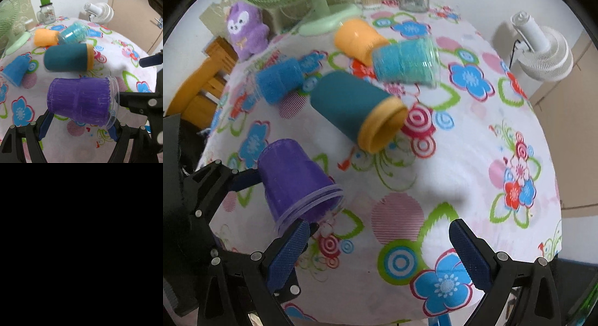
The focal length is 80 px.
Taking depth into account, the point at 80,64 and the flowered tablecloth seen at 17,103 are 7.5 in apart.
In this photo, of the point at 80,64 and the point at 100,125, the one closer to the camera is the point at 100,125.
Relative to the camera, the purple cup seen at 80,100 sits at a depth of 3.1 in.
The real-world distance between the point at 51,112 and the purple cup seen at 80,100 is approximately 1.7 in.
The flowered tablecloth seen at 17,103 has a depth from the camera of 5.8 in.
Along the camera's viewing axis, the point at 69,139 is 4.8 in out.
